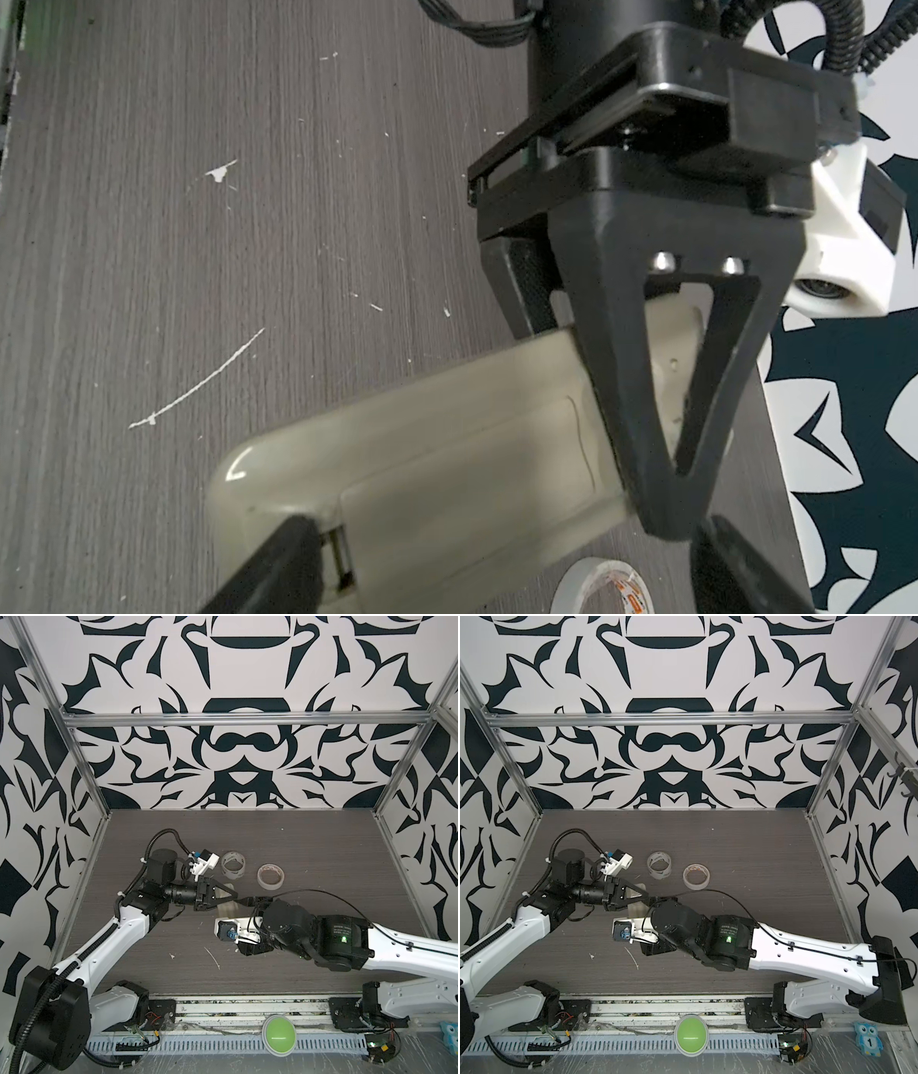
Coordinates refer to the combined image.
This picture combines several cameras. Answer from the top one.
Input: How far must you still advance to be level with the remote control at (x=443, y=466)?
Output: 17 mm.
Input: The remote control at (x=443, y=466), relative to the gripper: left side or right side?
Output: Left.
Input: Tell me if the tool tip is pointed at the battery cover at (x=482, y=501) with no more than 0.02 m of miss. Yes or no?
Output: Yes.
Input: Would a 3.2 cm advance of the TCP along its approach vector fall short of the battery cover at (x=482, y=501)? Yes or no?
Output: No.
